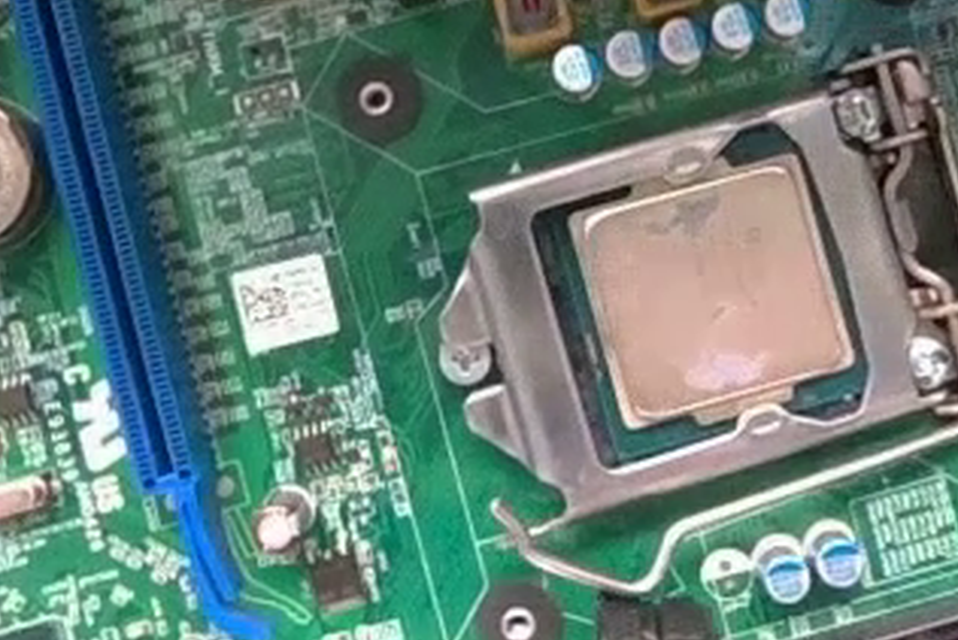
Is the width of the small square silver-grey cpu greater than 1 centimetre?
(A) Yes
(B) No
=> (A)
From the camera's view, to reach the green motherboard at (380, 429), which way must the small square silver-grey cpu travel horizontally?
(A) right
(B) left
=> (B)
If someone slid the green motherboard at (380, 429) over to the small square silver-grey cpu, would it travel up or down in the frame?
(A) up
(B) down
=> (A)
